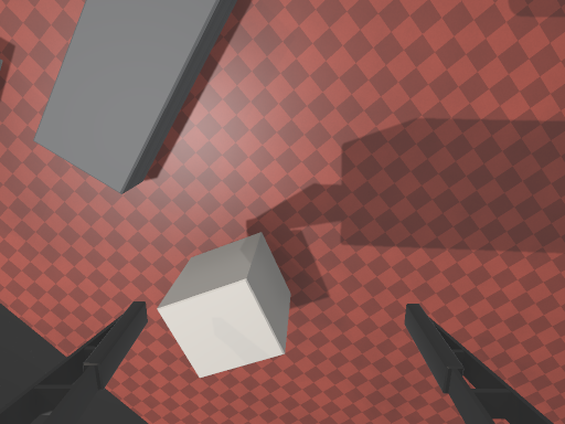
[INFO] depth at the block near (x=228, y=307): 18.1 cm
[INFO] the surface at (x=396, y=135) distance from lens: 20.1 cm
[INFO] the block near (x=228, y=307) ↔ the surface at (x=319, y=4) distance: 15.9 cm
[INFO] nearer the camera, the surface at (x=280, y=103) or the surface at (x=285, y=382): the surface at (x=280, y=103)
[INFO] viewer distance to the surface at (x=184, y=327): 18.7 cm
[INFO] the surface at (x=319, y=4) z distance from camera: 18.2 cm
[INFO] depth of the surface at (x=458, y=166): 20.5 cm
